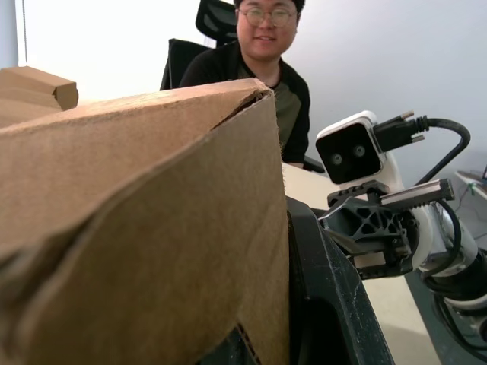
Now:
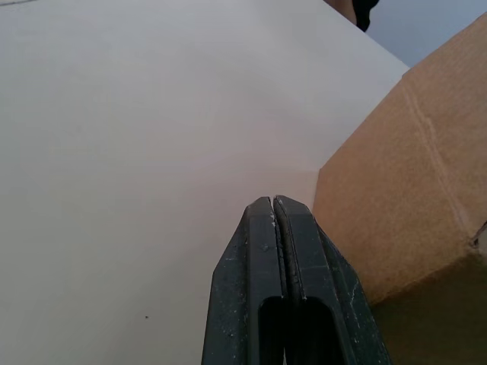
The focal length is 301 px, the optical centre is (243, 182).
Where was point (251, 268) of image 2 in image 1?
on the gripper
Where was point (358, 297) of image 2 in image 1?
on the gripper
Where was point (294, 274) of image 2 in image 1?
on the gripper
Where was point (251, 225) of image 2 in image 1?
on the gripper
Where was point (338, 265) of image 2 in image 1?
on the gripper
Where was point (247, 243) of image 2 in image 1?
on the gripper
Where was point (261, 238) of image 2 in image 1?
on the gripper
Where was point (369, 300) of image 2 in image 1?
on the gripper
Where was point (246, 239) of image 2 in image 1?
on the gripper
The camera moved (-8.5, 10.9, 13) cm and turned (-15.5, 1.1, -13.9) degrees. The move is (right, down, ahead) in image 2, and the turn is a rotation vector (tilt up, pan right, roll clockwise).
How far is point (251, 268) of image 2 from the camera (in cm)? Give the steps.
In image 1: it moves with the camera, so can't triangulate
Depth ≈ 6.1 cm
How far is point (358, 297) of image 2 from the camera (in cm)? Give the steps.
In image 1: it moves with the camera, so can't triangulate
Depth ≈ 5.9 cm
